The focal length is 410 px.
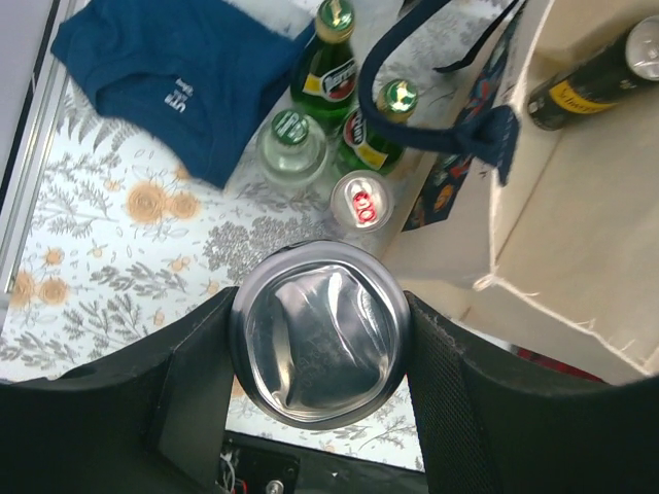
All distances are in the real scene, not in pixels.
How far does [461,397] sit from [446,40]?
0.495 metres

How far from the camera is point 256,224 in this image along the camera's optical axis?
0.458 meters

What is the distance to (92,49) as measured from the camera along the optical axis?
0.430 m

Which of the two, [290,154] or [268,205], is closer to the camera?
[290,154]

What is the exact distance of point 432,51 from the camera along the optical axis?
1.555 ft

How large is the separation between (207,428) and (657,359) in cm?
26.9

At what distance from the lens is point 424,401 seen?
0.113 metres

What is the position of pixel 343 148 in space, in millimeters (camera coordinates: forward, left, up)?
(382, -21, 97)

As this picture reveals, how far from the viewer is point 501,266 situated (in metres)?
0.470

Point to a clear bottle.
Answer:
(291, 145)

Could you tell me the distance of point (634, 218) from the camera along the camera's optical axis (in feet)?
1.078

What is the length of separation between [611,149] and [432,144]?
27.2cm

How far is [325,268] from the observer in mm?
116

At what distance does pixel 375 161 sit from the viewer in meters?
0.360

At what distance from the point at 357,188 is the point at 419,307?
0.219 metres

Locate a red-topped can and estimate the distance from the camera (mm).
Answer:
(363, 201), 332 mm

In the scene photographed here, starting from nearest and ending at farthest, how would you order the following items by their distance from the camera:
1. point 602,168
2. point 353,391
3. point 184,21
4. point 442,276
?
point 353,391, point 442,276, point 602,168, point 184,21

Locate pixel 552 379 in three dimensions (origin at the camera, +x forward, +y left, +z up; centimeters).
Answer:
(7.0, -4.1, -2.3)

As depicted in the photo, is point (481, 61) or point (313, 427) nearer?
point (313, 427)

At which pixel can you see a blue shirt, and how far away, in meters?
[185, 73], 0.440 meters
